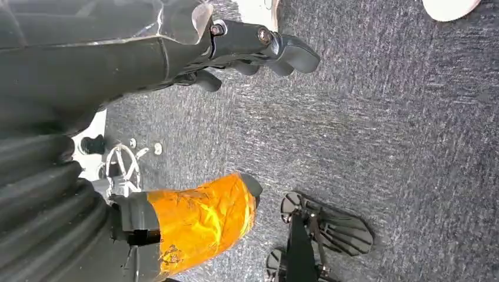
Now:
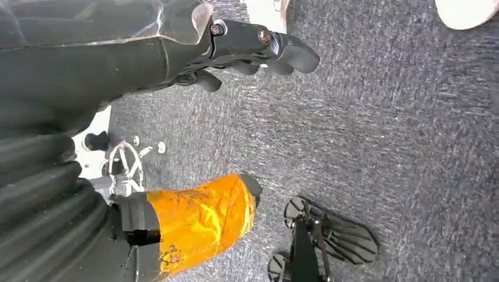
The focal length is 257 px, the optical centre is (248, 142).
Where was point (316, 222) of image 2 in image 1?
[312, 215]
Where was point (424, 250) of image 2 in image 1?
[418, 239]
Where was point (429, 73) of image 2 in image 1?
[417, 65]
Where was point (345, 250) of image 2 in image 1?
[341, 242]
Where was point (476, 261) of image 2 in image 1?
[468, 246]
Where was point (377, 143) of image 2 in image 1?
[369, 135]
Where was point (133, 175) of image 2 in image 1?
[130, 177]
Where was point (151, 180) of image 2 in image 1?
[148, 181]
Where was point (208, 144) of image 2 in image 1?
[203, 144]
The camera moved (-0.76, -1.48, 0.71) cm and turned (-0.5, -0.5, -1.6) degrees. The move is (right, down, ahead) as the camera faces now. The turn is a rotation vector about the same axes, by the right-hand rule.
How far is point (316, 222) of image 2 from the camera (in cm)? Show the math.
Match in image 1: (312, 215)
Lens distortion: small
With the camera's turn undone = (312, 215) rotated by (0.5, 0.5, 1.6) degrees = (312, 215)
Parallax in y = 215 - 222 = -7 px, too small to triangulate
Depth by eye ≈ 57.7 cm
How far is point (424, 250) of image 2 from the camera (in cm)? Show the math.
Match in image 1: (418, 239)
Lens distortion: small
With the camera's turn undone = (418, 239) rotated by (0.5, 0.5, 1.6) degrees = (418, 242)
Parallax in y = 242 - 250 = -8 px, too small to triangulate
Depth by eye ≈ 50.0 cm
